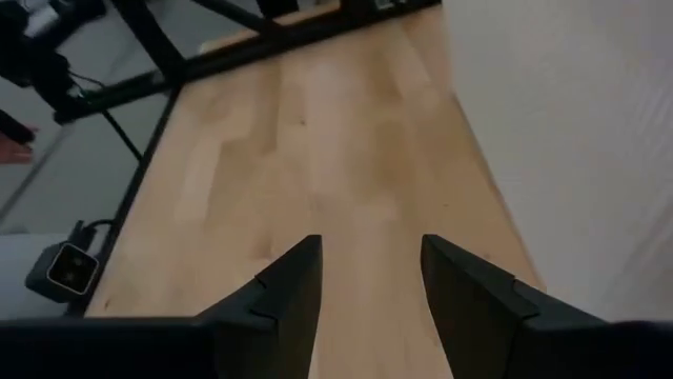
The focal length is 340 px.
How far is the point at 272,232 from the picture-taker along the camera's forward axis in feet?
1.157

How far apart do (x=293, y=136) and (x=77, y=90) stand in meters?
0.552

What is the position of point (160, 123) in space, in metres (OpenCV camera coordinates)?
(-0.305, -0.115, 0.572)

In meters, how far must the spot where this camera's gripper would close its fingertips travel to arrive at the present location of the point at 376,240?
0.209

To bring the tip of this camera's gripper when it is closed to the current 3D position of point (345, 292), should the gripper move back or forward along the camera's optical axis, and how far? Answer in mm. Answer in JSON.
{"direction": "forward", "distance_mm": 180}

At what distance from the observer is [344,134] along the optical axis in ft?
1.409

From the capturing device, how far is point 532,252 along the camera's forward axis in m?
0.270

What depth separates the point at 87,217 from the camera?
44.6 cm

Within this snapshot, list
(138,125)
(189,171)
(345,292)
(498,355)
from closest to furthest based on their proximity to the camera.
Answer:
(498,355), (345,292), (189,171), (138,125)

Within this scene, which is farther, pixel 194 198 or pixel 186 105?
pixel 186 105

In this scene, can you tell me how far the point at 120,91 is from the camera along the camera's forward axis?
0.676 metres

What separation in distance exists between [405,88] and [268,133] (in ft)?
0.641

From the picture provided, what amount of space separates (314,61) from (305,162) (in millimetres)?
247

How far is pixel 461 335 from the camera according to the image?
0.260ft

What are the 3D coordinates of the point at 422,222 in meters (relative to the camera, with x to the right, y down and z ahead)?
(0.074, 0.028, 0.315)

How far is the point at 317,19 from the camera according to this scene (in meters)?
0.645

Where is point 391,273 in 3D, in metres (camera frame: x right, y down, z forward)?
(0.043, 0.069, 0.290)

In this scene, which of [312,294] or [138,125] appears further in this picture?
[138,125]

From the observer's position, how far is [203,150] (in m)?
0.485

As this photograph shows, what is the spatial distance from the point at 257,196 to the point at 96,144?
0.384 m

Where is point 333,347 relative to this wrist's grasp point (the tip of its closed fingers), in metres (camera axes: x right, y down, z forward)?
(-0.016, 0.101, 0.152)

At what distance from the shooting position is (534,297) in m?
0.066

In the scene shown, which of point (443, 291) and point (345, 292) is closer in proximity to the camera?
point (443, 291)

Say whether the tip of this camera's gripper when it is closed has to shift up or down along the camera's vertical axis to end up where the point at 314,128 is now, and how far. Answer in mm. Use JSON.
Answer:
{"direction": "up", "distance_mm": 101}

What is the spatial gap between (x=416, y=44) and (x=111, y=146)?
0.522 metres

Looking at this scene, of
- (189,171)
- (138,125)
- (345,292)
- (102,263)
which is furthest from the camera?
(138,125)

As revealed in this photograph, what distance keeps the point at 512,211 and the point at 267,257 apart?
0.230 meters
